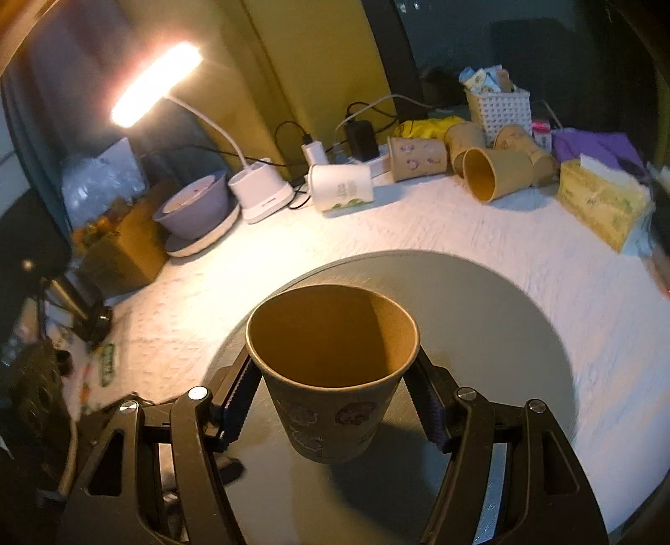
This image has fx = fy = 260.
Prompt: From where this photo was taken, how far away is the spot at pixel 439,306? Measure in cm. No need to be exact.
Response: That's 20 cm.

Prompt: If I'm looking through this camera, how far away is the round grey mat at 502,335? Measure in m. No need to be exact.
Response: It's 0.16 m away.

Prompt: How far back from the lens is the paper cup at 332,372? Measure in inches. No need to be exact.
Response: Estimated at 6 in.

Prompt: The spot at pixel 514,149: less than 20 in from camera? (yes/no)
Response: yes

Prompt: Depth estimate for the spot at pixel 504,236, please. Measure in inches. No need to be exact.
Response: It's 9 in away.

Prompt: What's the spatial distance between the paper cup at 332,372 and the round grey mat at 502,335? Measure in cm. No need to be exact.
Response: Just about 13 cm.

